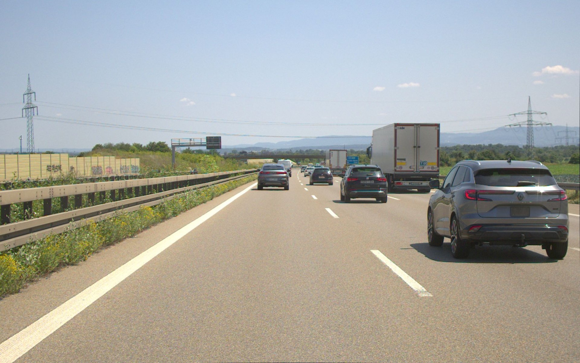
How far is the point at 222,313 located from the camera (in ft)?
35.0

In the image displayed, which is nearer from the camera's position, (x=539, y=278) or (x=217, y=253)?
(x=539, y=278)

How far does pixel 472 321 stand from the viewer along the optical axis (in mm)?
10240

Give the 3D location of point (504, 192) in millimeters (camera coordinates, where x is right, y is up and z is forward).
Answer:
(3099, -214, 14789)

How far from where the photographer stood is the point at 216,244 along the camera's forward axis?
63.9 ft

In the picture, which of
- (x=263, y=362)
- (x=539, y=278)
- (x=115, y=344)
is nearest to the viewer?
(x=263, y=362)

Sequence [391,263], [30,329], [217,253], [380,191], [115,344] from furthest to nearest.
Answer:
1. [380,191]
2. [217,253]
3. [391,263]
4. [30,329]
5. [115,344]

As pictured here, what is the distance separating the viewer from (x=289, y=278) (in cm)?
1396

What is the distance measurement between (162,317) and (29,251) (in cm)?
387

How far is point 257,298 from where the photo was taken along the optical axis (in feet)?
38.9

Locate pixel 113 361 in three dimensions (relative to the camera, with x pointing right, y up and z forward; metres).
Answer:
(-1.36, -1.42, 8.09)

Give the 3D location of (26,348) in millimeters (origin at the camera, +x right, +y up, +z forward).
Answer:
(-2180, -1408, 8610)

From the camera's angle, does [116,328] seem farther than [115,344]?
Yes

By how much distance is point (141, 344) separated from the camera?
8.85 metres

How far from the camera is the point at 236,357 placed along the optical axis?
326 inches

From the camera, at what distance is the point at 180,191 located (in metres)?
32.2

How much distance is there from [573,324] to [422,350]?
2.29m

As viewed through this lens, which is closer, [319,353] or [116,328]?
[319,353]

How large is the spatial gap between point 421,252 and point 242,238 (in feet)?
14.6

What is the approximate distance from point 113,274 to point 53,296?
2399 millimetres

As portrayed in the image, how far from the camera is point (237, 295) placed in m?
12.2

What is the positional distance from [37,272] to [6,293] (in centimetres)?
84

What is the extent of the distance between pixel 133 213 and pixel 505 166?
8.69 meters
